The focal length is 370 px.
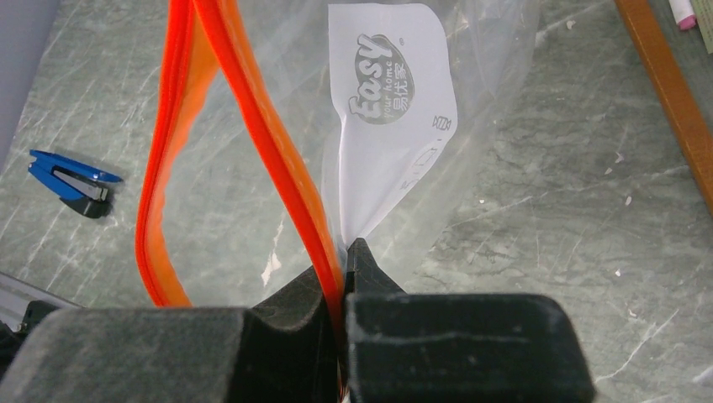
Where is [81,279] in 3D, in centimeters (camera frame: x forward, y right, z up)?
(49.2, -38.5, -10.8)

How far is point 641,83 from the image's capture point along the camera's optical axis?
344 millimetres

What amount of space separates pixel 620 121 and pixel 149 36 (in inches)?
24.02

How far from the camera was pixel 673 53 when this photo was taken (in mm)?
326

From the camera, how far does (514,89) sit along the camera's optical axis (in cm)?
37.5

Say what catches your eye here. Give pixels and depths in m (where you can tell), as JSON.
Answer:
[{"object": "zip-top bag", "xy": [227, 218], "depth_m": 0.444}, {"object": "zipper", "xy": [252, 109]}]

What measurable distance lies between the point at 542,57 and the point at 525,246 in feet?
0.639

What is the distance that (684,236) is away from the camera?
31.5cm

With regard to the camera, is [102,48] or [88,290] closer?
[88,290]

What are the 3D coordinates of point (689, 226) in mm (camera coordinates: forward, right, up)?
(316, 285, -23)

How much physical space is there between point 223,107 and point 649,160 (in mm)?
475

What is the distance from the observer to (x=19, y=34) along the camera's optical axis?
57.4 centimetres

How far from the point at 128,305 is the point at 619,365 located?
0.546 m

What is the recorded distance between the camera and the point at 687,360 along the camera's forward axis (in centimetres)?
30.1

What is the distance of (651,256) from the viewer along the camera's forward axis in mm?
320

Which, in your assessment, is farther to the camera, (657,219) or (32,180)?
(32,180)

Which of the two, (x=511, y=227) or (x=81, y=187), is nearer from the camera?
(x=511, y=227)

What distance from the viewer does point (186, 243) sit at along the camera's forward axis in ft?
1.491
